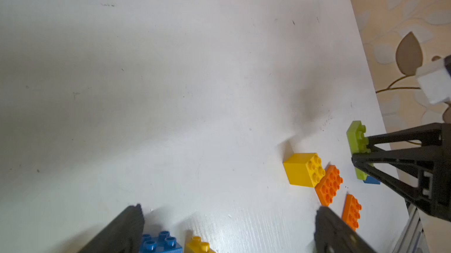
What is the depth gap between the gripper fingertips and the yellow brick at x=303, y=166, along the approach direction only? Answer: About 138 mm along the axis.
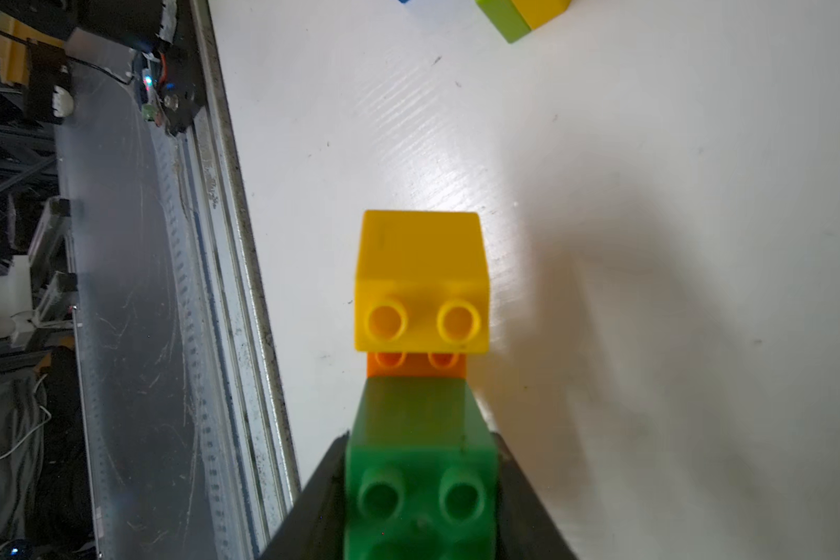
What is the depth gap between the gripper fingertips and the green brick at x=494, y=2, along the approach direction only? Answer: About 88 mm along the axis.
